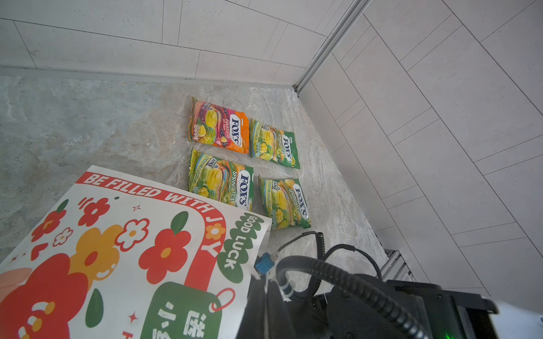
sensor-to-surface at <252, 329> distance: 6.1 cm
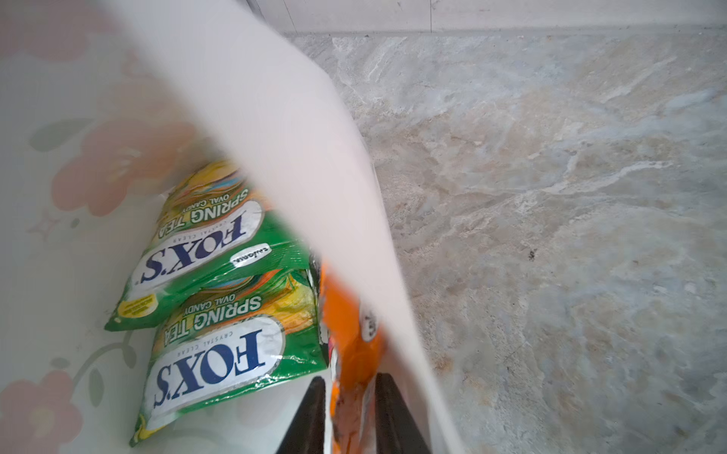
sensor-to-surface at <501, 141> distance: 27.0 cm
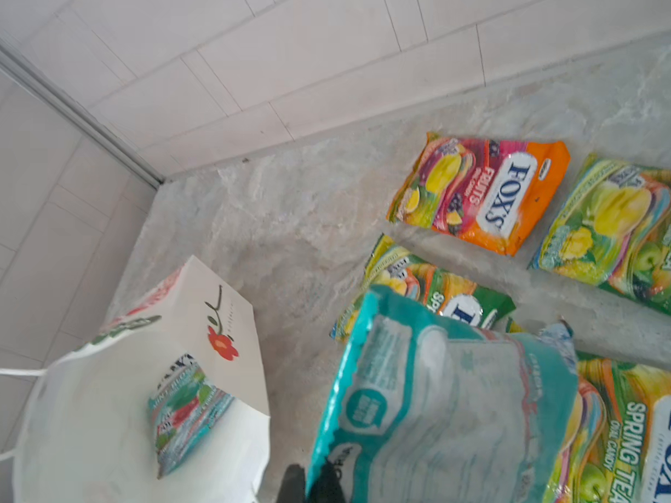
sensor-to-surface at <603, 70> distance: 46.4 cm
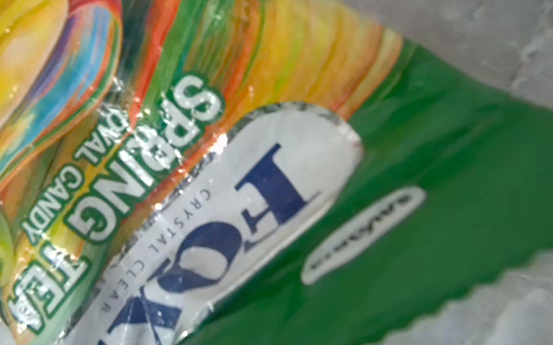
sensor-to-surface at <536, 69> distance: 12.5 cm
